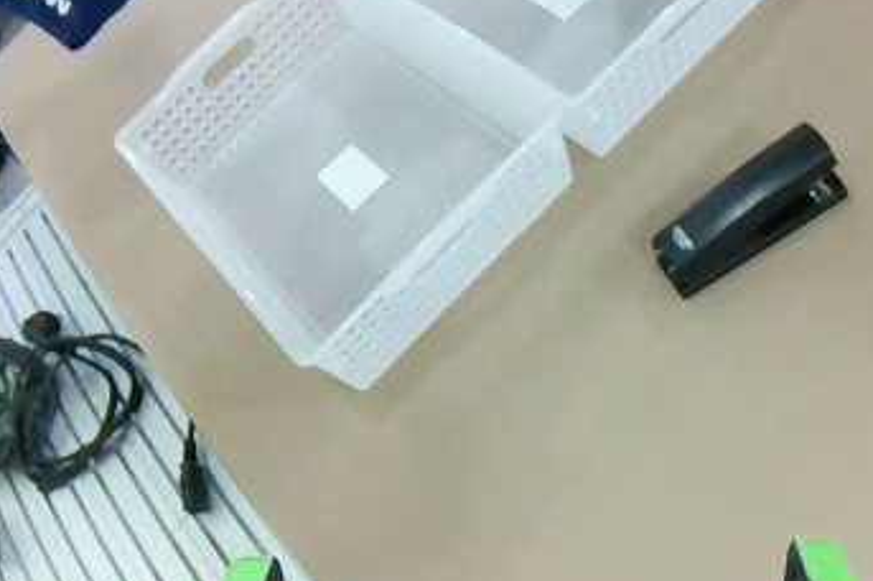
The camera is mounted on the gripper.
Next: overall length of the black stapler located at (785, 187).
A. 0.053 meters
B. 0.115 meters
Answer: B
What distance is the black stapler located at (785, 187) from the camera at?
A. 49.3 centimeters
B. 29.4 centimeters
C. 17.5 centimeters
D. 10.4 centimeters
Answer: A
